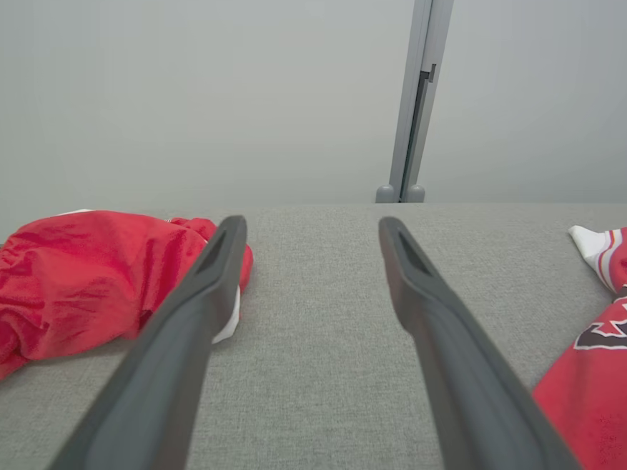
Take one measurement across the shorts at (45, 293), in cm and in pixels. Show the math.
Real size: about 10.8 cm
Endpoints: (18, 229), (71, 355)
Size in the image = sqrt((71 - 18)^2 + (355 - 229)^2) = 137 px
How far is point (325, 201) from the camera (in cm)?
81.8
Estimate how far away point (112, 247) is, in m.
0.264
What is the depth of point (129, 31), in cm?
62.1
